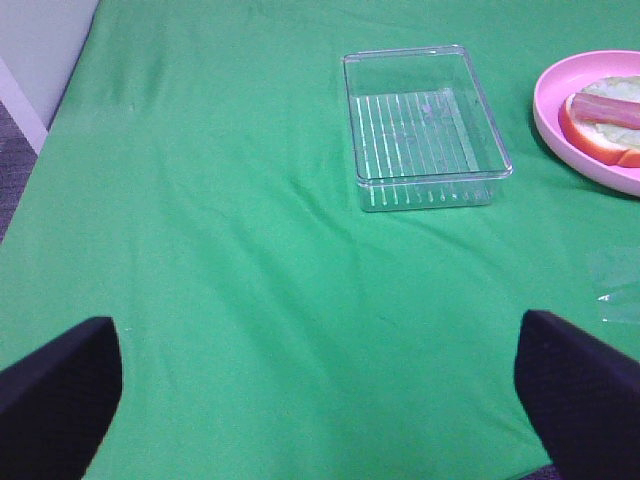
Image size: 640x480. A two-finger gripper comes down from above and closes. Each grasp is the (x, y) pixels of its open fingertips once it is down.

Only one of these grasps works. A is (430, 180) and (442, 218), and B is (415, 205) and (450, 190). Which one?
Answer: A

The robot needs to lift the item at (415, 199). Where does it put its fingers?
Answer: [[446, 109], [495, 109]]

